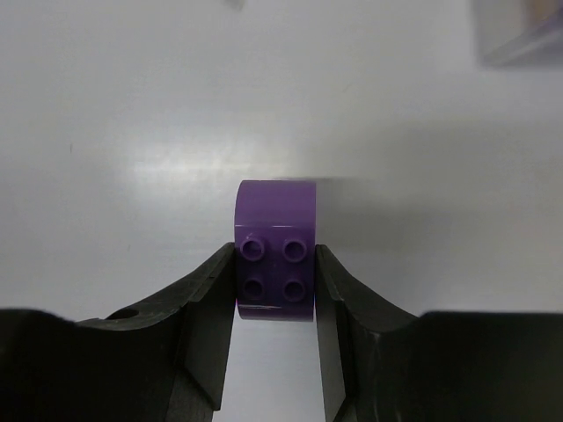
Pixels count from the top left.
hand lined up w/ the purple lego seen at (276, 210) to within 1 cm?
Answer: no
Report the depth value at the purple lego. Answer in cm.
Answer: about 13.0 cm
